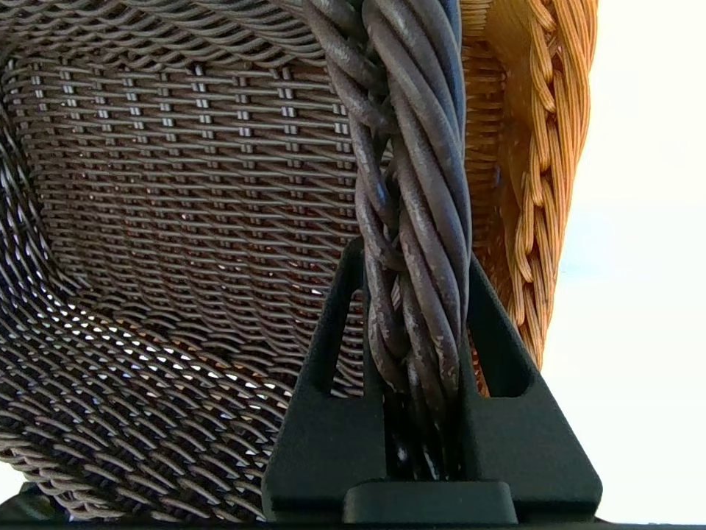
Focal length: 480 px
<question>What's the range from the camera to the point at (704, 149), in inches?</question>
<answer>8 in</answer>
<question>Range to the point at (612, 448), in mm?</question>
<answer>279 mm</answer>
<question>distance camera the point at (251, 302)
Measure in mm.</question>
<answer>237 mm</answer>
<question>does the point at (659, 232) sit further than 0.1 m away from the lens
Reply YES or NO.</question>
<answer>YES</answer>
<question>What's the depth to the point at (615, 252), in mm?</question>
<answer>236 mm</answer>
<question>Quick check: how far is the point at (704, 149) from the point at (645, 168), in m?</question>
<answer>0.02 m</answer>
